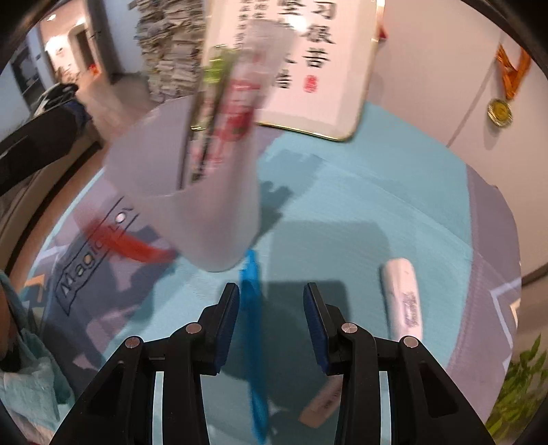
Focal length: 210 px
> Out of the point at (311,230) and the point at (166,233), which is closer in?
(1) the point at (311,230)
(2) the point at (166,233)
2
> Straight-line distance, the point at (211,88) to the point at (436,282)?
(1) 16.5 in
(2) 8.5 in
2
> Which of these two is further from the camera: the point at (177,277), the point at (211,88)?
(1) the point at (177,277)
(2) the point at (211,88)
1
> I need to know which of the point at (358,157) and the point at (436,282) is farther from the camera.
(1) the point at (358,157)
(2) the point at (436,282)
1
